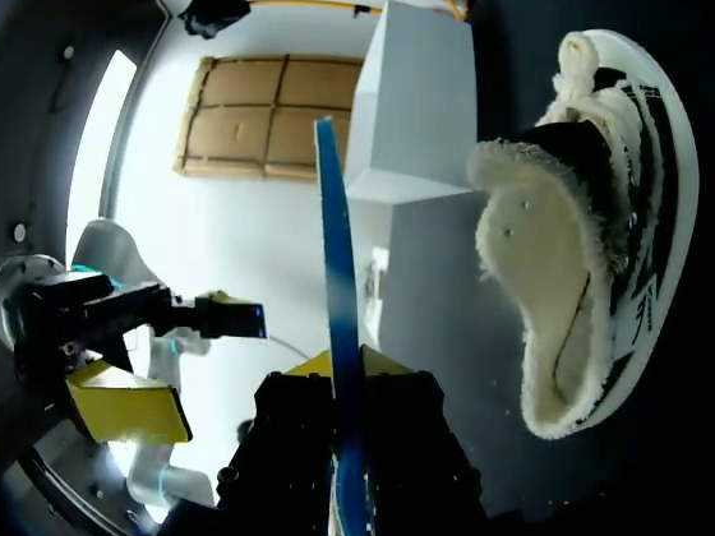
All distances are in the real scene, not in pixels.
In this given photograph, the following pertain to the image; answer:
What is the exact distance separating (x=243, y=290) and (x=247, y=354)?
0.397 meters

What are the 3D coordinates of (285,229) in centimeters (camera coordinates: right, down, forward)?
(-40.4, -21.6, 147.4)

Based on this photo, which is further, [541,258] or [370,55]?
[370,55]

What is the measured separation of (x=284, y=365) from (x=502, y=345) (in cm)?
153.6

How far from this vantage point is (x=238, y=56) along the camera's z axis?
46.95 inches

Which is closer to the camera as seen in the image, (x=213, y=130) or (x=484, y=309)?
(x=484, y=309)

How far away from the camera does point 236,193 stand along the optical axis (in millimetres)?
1405

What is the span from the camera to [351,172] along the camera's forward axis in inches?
23.67

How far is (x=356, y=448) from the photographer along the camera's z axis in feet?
0.262

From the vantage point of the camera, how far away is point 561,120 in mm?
81

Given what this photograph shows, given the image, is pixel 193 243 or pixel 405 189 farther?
pixel 193 243

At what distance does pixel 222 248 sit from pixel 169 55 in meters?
1.613

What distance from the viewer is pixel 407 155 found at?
29.9 cm

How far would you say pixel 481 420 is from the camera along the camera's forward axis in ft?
0.793

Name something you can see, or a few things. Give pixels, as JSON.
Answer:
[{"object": "insole", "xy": [336, 269]}, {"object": "white shoe", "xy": [600, 204]}]

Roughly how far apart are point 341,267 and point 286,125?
4.836 feet

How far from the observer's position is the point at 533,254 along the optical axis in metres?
0.128

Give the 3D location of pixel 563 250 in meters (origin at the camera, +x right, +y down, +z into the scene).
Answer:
(0.120, -0.008, 0.124)
